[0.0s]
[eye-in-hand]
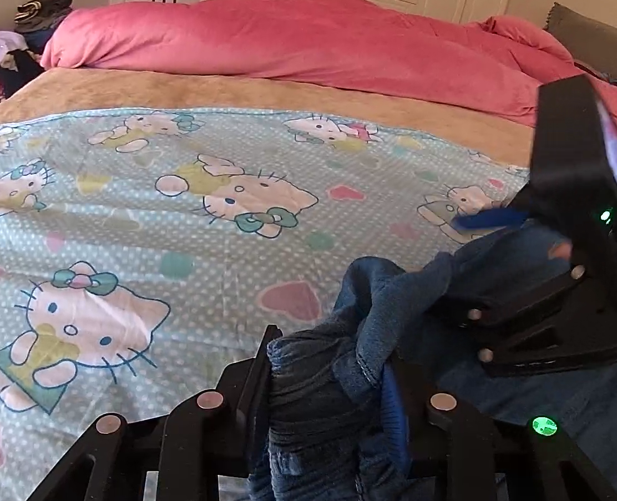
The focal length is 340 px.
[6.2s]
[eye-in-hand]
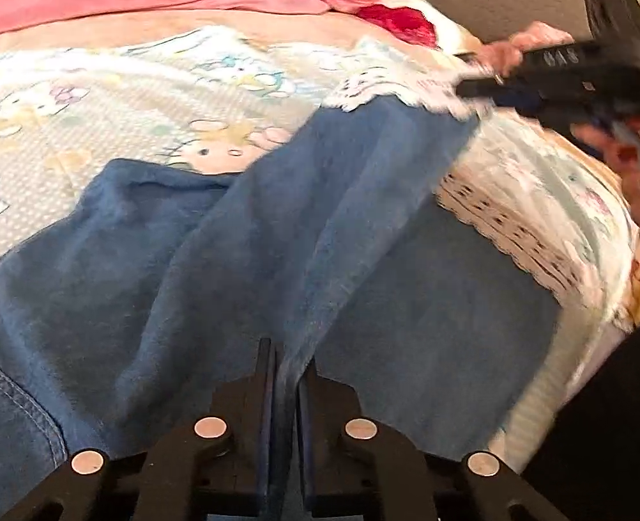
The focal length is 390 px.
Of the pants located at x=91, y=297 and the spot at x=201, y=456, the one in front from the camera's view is the spot at x=201, y=456.
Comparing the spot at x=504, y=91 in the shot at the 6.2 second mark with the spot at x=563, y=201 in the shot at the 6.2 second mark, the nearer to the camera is the spot at x=504, y=91 in the shot at the 6.2 second mark.
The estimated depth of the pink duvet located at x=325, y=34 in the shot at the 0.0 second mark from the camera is 535 mm.
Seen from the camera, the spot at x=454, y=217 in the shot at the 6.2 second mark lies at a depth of 287 mm.
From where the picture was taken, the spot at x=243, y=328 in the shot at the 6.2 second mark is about 151 mm away.
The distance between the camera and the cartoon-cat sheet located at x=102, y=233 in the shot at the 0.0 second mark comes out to 216 mm.
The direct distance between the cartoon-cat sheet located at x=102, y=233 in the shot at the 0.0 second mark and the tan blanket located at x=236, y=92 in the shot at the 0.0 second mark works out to 328 mm.
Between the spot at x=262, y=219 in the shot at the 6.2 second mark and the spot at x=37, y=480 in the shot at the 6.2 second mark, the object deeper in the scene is the spot at x=262, y=219 in the shot at the 6.2 second mark.
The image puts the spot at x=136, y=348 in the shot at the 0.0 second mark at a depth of 165 mm.
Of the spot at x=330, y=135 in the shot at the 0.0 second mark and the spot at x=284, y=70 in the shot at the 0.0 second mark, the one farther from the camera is the spot at x=284, y=70 in the shot at the 0.0 second mark.
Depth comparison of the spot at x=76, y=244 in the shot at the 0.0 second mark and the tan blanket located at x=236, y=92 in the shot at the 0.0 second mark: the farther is the tan blanket located at x=236, y=92 in the shot at the 0.0 second mark.
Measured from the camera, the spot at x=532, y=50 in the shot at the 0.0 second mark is 799 mm away.
